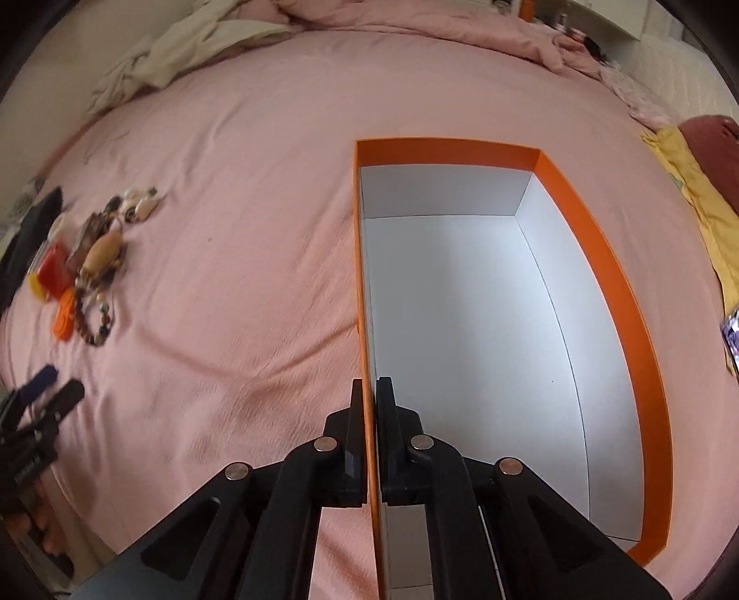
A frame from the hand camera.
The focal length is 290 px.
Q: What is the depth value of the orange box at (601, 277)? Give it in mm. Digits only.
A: 117
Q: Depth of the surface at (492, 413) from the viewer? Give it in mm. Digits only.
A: 140
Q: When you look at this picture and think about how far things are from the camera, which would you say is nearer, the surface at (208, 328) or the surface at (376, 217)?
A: surface at (208, 328)
